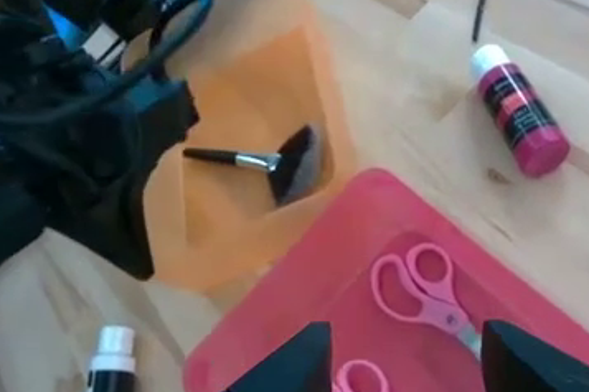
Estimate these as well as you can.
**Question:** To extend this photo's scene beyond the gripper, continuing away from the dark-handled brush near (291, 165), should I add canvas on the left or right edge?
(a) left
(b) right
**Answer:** b

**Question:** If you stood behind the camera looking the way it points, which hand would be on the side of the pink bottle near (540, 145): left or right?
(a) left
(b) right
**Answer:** b

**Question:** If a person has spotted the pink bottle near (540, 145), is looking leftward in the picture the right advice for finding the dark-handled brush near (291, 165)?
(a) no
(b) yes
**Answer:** b

